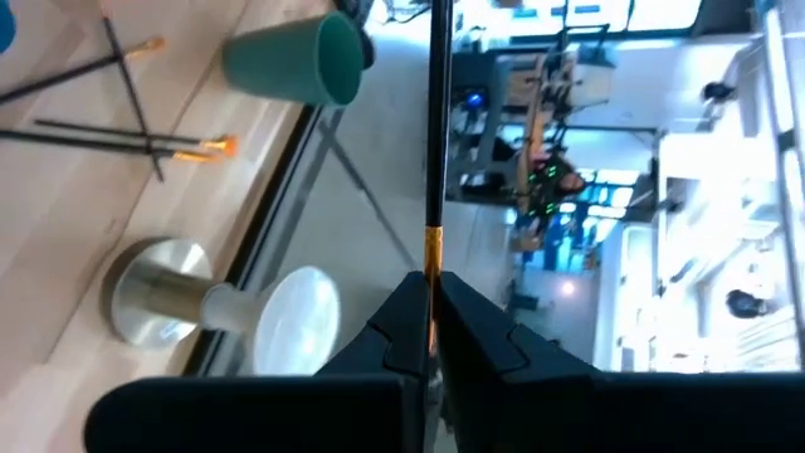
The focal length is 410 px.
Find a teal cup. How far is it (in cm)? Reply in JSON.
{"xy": [294, 62], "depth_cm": 36.5}
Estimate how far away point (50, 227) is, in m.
0.29
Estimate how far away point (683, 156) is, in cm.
406.2
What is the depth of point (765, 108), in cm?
348.3
